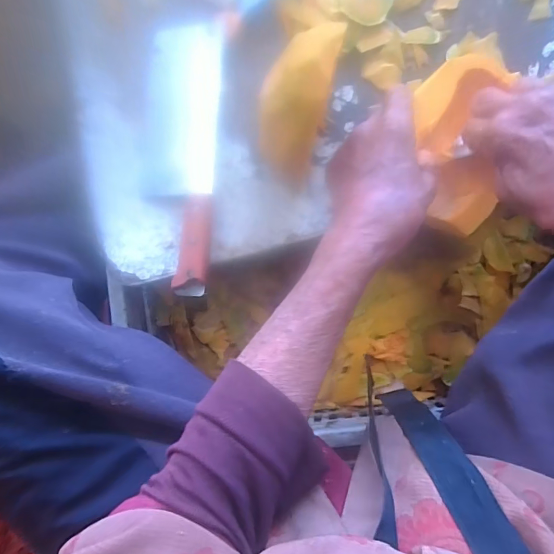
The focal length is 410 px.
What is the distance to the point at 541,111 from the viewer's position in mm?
245

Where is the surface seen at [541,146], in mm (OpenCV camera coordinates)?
(156, -77, 242)

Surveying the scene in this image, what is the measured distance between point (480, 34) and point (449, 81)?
10.1 cm

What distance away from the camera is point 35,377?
279 mm

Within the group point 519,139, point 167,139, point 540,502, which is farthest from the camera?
point 167,139

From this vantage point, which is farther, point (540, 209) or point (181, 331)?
point (181, 331)

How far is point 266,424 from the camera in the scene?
261 mm

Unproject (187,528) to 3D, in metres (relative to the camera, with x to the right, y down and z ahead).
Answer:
(-0.050, 0.140, 0.228)

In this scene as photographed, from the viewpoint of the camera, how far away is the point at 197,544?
22.6 centimetres

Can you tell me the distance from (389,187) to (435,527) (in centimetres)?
22.1

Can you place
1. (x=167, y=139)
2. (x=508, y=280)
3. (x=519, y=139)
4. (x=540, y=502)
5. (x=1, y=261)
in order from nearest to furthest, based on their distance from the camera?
1. (x=519, y=139)
2. (x=540, y=502)
3. (x=1, y=261)
4. (x=167, y=139)
5. (x=508, y=280)

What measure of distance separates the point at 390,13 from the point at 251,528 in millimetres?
447

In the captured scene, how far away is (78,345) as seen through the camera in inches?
12.85

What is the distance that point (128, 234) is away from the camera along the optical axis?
409 mm

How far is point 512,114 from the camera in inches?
9.95

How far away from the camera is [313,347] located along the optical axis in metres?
0.271

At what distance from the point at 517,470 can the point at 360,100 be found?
0.341 m

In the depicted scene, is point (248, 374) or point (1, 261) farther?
point (1, 261)

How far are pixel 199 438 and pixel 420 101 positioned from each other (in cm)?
30.1

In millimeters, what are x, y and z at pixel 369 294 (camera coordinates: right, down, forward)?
(104, 20, 460)

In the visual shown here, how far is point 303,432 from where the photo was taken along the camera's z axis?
0.272 m

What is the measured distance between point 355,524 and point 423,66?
395mm

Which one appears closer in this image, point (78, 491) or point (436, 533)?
point (436, 533)
